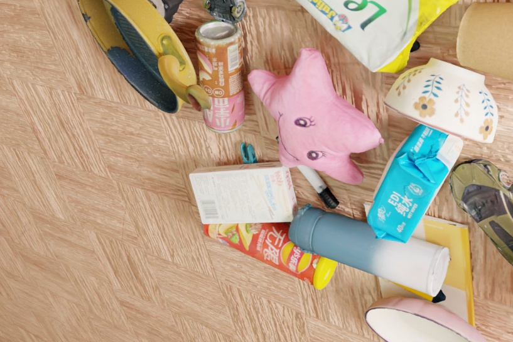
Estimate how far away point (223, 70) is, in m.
0.721
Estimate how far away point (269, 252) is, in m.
0.861
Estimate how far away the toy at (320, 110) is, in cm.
68.9
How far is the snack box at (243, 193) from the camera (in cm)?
85.0
